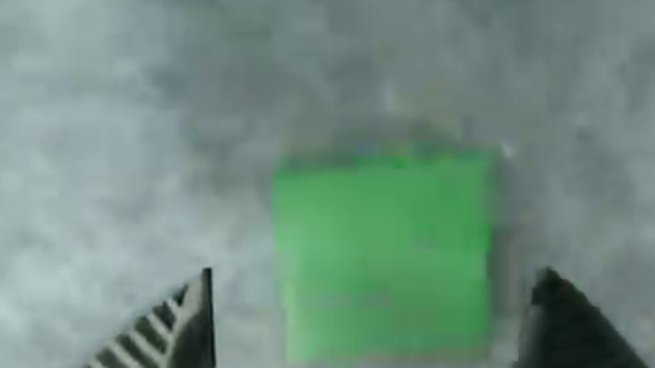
Input: What's the square at (x=385, y=238)'s width? I need it in meters.
Output: My estimate is 0.039 m.
Input: Please tell me the depth of the square at (x=385, y=238) as seen from the camera. I need it in meters.
Output: Close to 0.144 m.
